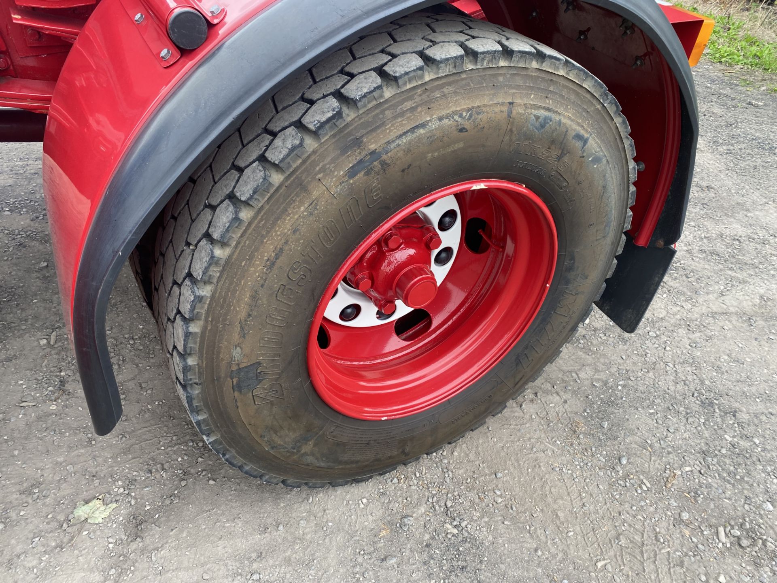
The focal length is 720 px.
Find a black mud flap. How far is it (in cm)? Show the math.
Position in the image: (634, 284)
Edges: (614, 322), (654, 247)
Span in pixels = sqrt((654 - 614)^2 + (322 - 247)^2) = 85 px
Real span: about 21.3 cm
Depth = focal length * real span / span in pixels = 720 * 21.3 / 85 = 180.4 cm
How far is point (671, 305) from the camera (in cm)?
231.0
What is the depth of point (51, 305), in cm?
212.1
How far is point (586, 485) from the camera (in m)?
1.757
